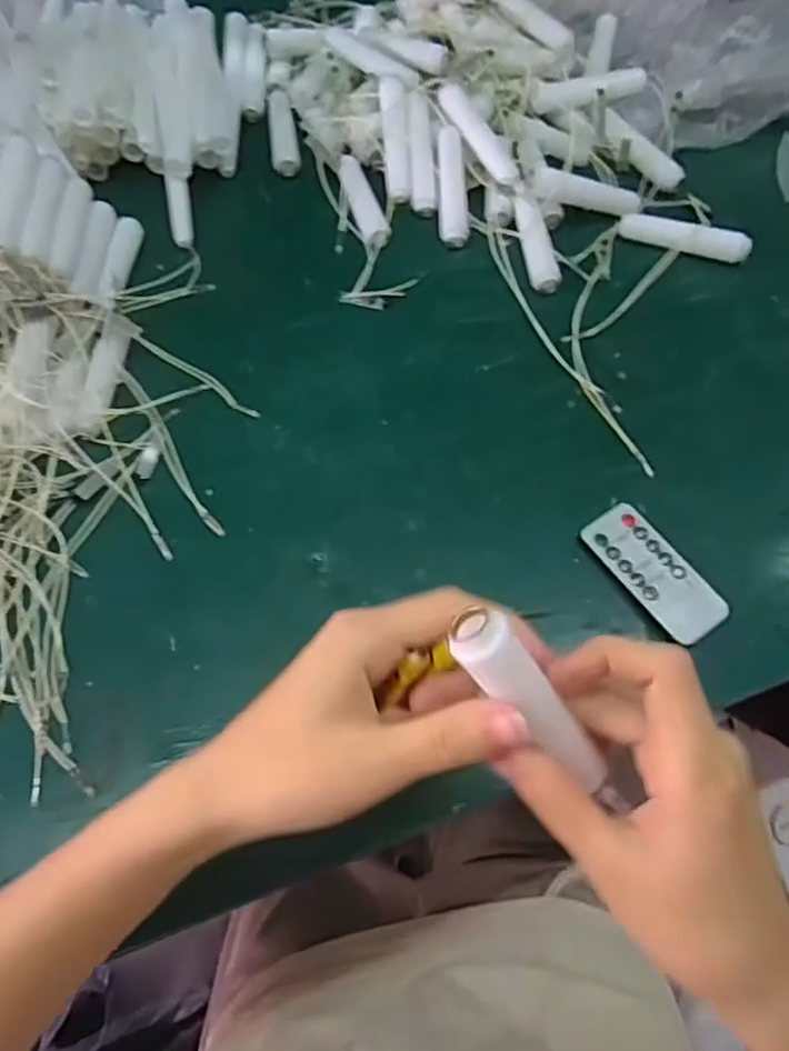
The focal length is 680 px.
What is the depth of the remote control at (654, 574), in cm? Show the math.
Edges: (600, 515), (710, 632)
Actual size across the line of sight ≈ 9.0 cm
Size in the image = √((710 − 600)² + (632 − 515)²) = 161 px
Distance from the camera = focal length × actual size / size in the image = 680 × 9.0 / 161 = 38.0 cm
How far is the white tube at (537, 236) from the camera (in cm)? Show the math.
Edges: (524, 192), (549, 293)
Actual size across the line of sight ≈ 7.5 cm
Size in the image = √((549 − 524)² + (293 − 192)²) = 104 px
Distance from the camera = focal length × actual size / size in the image = 680 × 7.5 / 104 = 49.0 cm
